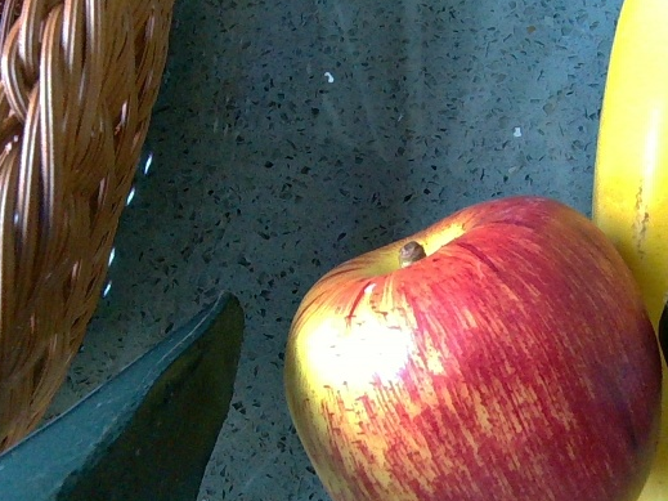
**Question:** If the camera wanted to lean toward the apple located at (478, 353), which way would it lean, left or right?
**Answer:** right

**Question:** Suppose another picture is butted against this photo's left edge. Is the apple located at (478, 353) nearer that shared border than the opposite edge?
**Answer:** no

